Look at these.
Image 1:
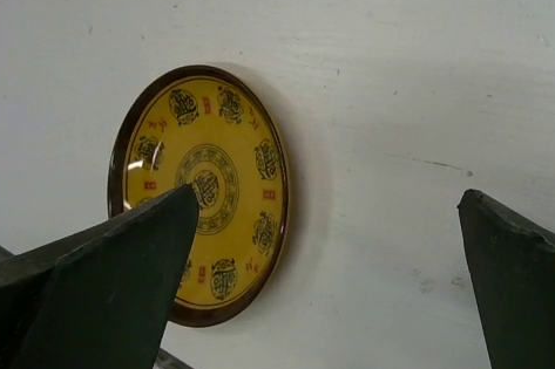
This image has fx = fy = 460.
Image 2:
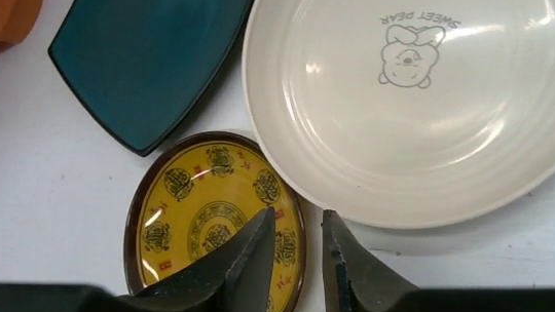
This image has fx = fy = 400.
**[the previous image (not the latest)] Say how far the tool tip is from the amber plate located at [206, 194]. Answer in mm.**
150 mm away.

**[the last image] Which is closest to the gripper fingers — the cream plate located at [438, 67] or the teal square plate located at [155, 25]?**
The cream plate is closer.

